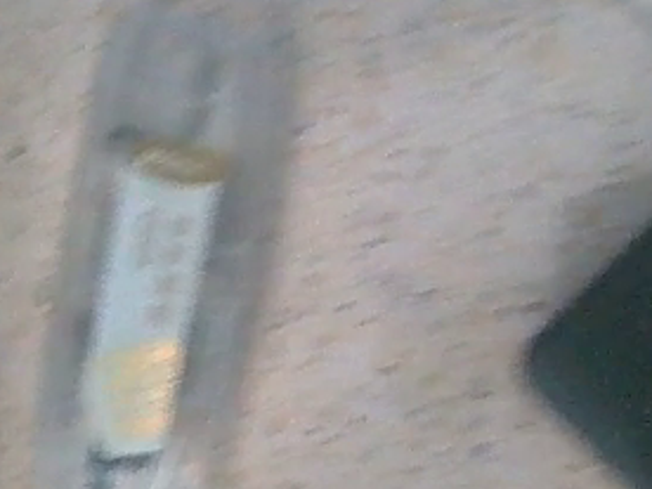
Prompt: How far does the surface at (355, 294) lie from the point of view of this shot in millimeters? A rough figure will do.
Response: 212 millimeters

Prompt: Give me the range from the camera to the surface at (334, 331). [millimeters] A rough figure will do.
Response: 214 millimeters

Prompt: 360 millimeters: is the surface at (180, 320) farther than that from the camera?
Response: no

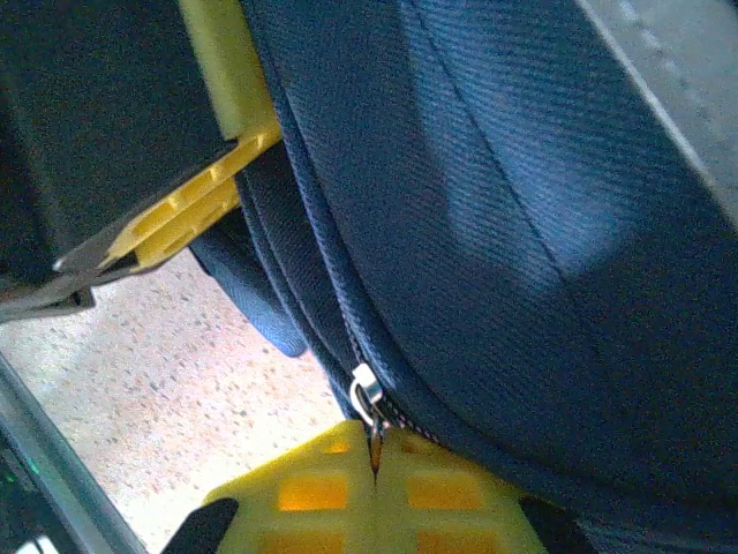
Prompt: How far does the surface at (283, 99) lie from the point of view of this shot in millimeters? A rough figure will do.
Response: 88 millimeters

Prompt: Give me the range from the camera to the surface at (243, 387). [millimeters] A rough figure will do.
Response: 219 millimeters

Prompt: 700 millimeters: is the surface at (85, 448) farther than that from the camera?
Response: no

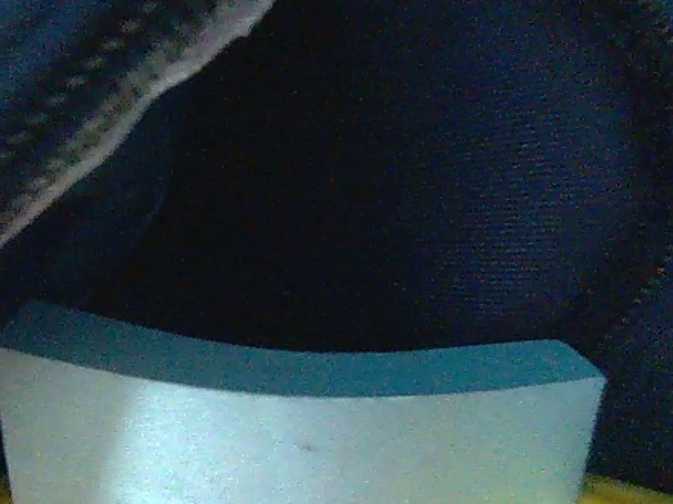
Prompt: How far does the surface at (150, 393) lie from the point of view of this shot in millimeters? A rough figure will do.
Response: 66 millimeters

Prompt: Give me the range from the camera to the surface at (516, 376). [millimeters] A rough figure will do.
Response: 75 millimeters

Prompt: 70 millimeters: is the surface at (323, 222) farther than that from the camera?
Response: yes

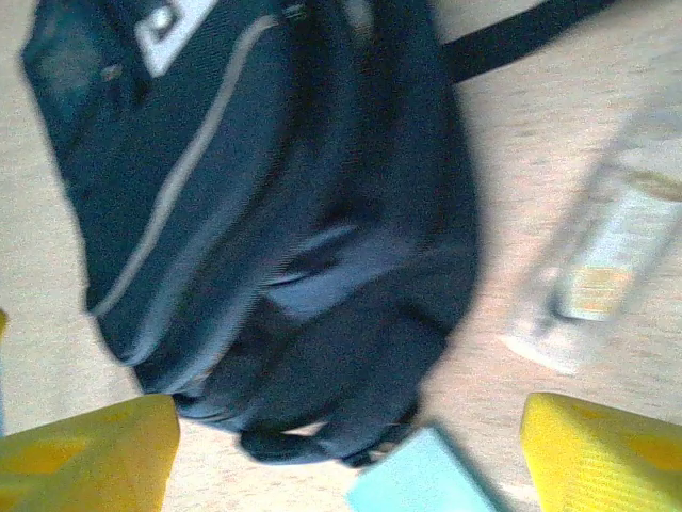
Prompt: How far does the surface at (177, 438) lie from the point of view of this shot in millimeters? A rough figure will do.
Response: 96 millimeters

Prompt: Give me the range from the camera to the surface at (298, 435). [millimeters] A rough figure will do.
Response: 251 millimeters

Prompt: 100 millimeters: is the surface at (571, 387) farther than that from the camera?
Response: yes

